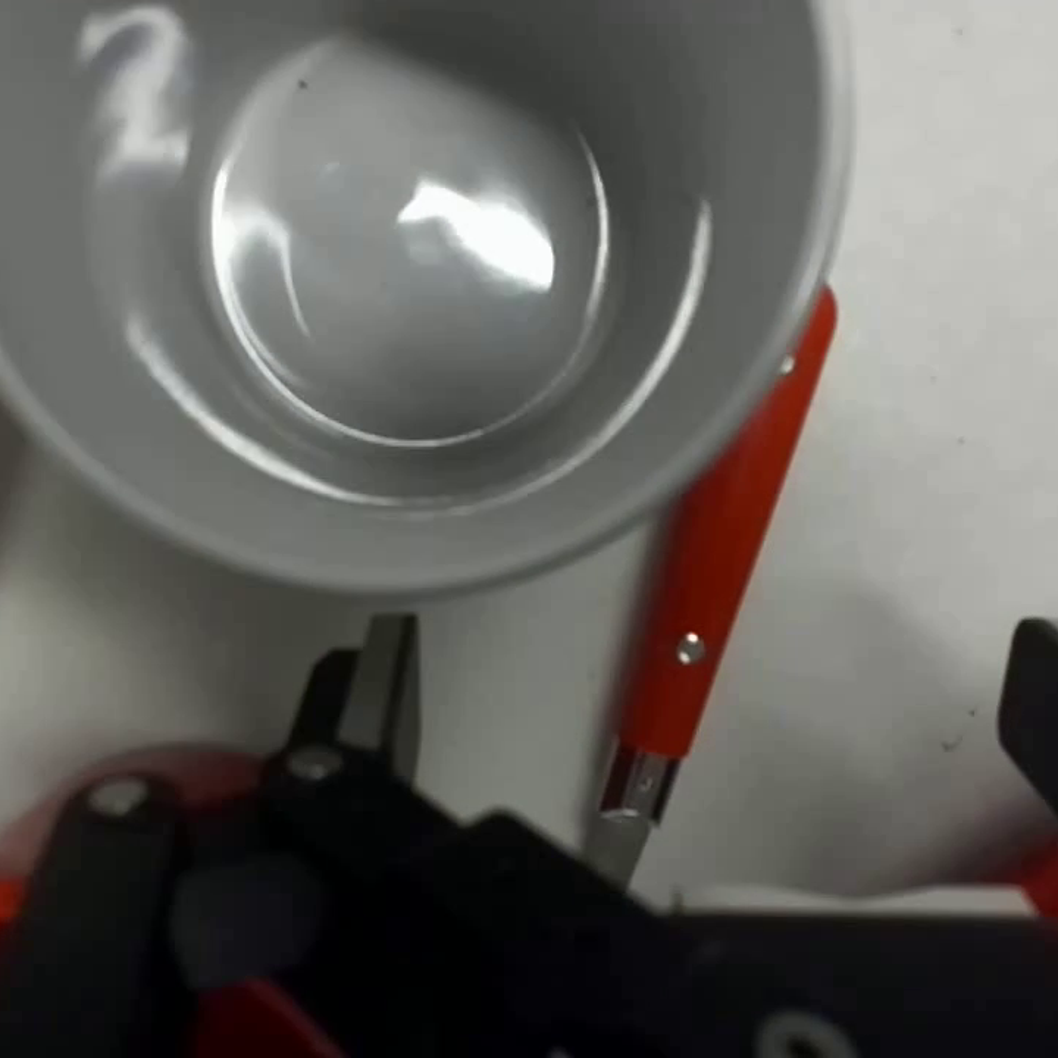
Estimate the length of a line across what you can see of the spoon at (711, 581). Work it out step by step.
True span: about 1.6 cm
Opposite edges: (657, 562), (745, 593)
Apparent span = sqrt((745 - 657)^2 + (593 - 562)^2) = 93 px
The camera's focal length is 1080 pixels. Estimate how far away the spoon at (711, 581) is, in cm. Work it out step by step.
Distance from the camera = focal length * true span / apparent span = 1080 * 1.6 / 93 = 18.6 cm
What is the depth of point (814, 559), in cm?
19.8
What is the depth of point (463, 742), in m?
0.200
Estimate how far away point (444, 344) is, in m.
0.190
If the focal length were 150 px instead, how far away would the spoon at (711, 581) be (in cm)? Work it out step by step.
Distance from the camera = focal length * true span / apparent span = 150 * 1.6 / 93 = 2.6 cm
